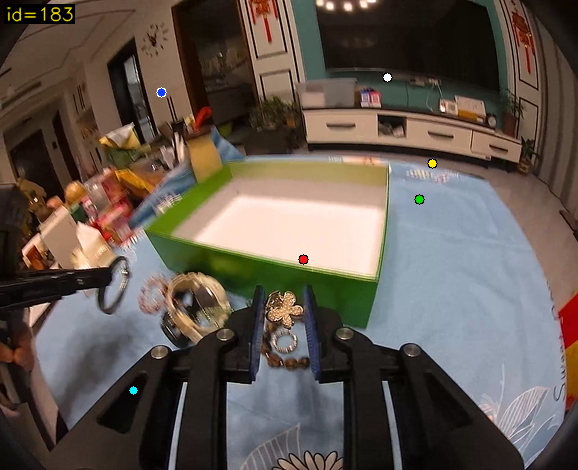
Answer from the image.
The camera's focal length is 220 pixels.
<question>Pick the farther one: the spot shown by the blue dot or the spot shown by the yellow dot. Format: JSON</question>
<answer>{"value": "spot shown by the blue dot"}</answer>
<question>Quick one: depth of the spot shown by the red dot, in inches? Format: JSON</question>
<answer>{"value_in": 10.4}</answer>
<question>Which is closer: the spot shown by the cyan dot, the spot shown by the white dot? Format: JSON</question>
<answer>{"value": "spot shown by the cyan dot"}</answer>
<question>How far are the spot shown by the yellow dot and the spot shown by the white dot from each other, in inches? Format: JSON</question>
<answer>{"value_in": 33.1}</answer>
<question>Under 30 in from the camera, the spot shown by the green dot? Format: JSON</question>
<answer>{"value": true}</answer>
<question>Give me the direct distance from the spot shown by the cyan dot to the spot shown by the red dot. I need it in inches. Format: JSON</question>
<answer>{"value_in": 9.1}</answer>
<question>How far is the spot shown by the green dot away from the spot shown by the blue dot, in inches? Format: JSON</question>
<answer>{"value_in": 123.0}</answer>
